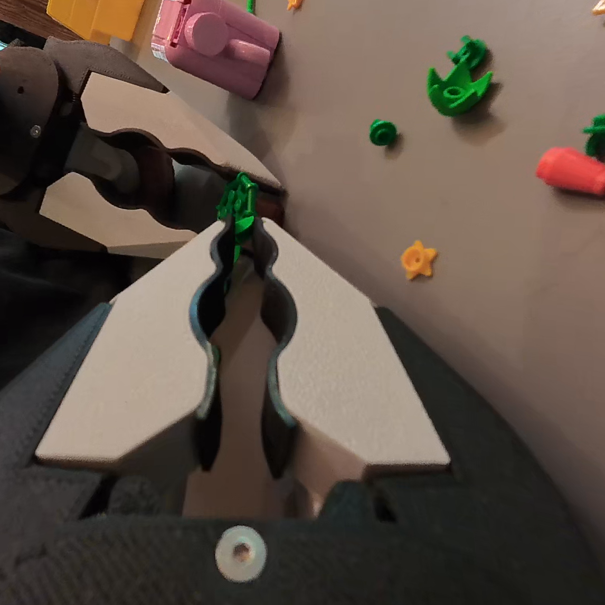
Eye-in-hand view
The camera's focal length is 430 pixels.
(1) depth of pixel (187, 575)
In inches, please. No need to be exact. Number only.
Solution: 2
(2) What's the depth of pixel (21, 273) in this frame? In inches, please. No need to be exact. Number only.
Solution: 12
(3) Which has the larger distance to the camera, pixel (157, 223) or pixel (83, 455)?
Solution: pixel (157, 223)
(4) Pixel (177, 353) or pixel (260, 580), farther from camera?
Solution: pixel (177, 353)
(5) For this image, is pixel (488, 76) less than 5 inches away from the camera? (yes/no)
Solution: Yes.
(6) Kindly provide the distance between pixel (83, 455) and pixel (177, 353). In inches, please. No need to be exact. Number only.
Solution: 1
